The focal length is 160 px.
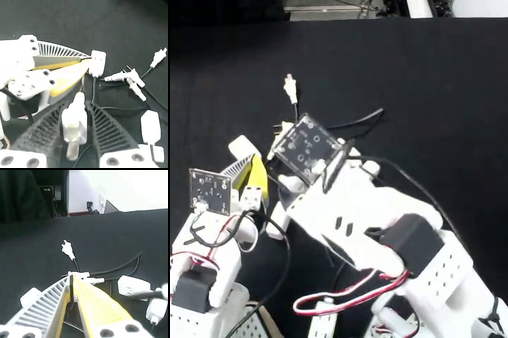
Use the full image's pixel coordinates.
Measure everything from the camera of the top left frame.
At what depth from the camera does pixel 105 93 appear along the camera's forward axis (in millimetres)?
314

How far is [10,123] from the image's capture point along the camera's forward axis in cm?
28.4

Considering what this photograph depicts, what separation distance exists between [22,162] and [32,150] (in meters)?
0.010

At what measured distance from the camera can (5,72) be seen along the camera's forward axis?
12.8cm

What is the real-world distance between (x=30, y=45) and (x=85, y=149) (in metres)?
0.197

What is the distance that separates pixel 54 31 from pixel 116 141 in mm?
325

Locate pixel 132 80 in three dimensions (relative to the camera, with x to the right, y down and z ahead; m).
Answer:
(0.096, -0.008, 0.316)

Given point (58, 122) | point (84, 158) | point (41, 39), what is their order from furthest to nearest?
point (41, 39) → point (84, 158) → point (58, 122)

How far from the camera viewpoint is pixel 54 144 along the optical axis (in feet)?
0.286

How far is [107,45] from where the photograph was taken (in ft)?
1.168

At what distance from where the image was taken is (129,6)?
15.95 inches

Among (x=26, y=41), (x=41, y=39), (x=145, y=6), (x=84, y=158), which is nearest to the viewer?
(x=26, y=41)

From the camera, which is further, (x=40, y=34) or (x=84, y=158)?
(x=40, y=34)

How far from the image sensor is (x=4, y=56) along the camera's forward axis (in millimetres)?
136

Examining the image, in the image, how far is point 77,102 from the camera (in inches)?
4.75

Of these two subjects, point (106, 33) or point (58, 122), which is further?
point (106, 33)

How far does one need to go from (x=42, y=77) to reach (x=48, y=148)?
7.4 centimetres

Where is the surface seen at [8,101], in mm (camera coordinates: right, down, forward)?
(-62, 14, 132)

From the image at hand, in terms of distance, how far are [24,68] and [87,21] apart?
276mm

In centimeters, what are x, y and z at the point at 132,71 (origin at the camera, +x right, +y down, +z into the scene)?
(9.8, -2.6, 32.3)

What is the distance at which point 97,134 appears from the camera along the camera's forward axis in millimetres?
93

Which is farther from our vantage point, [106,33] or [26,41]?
[106,33]

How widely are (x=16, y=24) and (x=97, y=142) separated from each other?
360 millimetres
